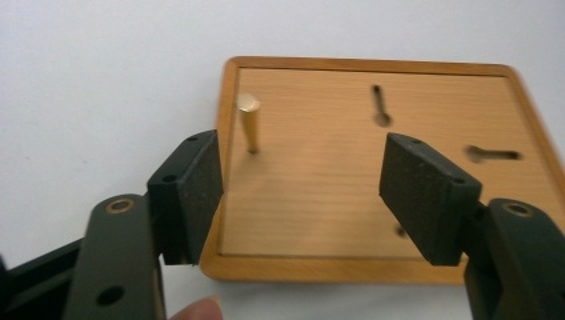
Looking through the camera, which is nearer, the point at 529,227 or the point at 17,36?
the point at 529,227

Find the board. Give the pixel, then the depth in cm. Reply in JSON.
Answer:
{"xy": [320, 200], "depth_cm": 13.0}

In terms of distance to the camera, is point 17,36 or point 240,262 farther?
point 17,36

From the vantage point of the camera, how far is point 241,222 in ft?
0.41

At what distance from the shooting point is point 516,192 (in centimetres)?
13.4

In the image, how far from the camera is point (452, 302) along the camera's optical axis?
131mm

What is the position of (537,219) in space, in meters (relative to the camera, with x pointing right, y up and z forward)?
(0.057, -0.013, 0.065)

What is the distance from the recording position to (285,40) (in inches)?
8.10

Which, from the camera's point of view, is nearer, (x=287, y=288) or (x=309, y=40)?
(x=287, y=288)

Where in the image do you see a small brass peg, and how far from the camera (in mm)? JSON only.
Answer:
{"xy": [248, 122], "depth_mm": 124}

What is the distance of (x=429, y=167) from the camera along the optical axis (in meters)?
0.08

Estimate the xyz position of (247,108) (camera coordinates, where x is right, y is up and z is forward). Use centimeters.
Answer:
(-1.5, 2.1, 11.9)

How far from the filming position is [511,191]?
0.13 m

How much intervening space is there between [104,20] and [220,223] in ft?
0.61

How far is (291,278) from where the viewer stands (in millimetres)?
114

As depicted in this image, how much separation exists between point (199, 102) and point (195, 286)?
0.345ft

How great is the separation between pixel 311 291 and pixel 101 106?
159 millimetres

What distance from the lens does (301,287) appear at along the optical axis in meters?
0.13

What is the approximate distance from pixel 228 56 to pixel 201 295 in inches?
5.81
